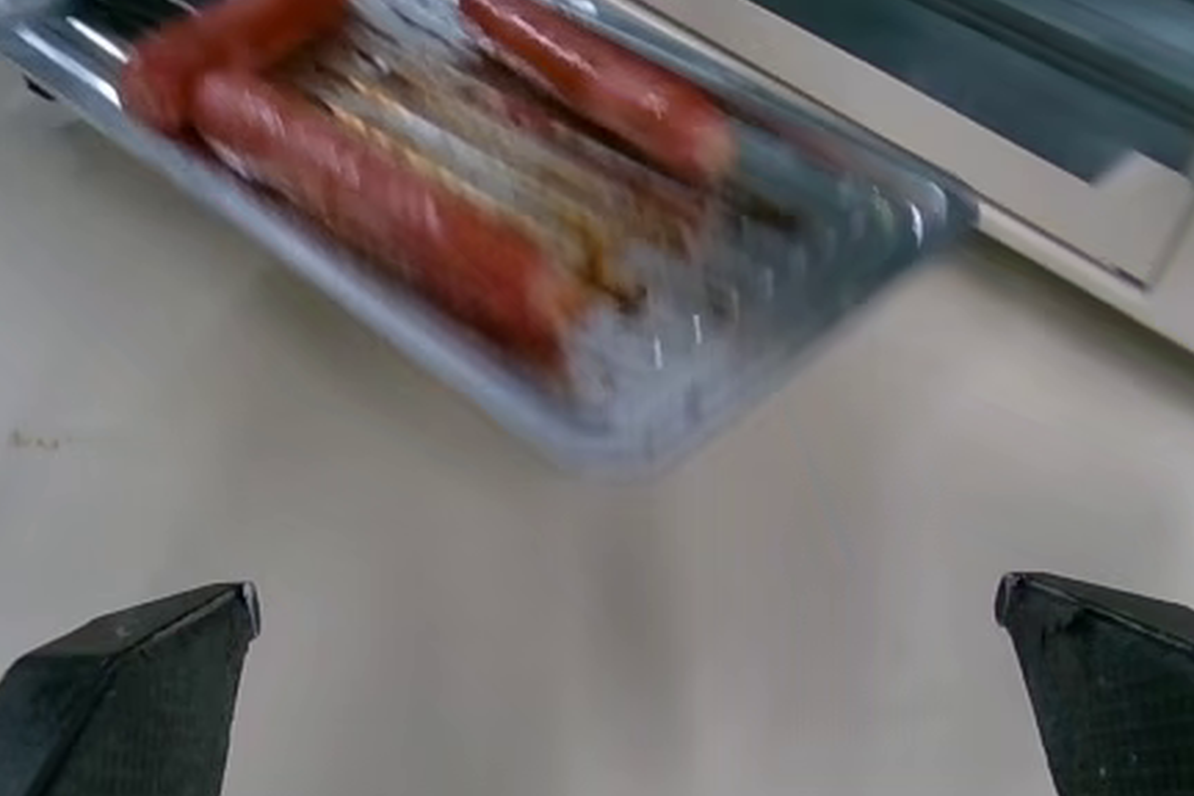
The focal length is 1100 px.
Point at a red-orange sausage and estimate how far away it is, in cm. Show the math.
Pixel: (457, 250)
Edges: (362, 252), (416, 172)
Apparent size = sqrt((416 - 362)**2 + (252 - 172)**2) = 97 px
True size ~ 2.1 cm
Depth = focal length * true size / apparent size = 1100 * 2.1 / 97 = 23.8 cm
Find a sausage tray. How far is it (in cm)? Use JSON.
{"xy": [667, 255], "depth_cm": 24.2}
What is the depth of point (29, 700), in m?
0.07
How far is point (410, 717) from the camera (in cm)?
21.5
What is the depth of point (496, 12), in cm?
28.7
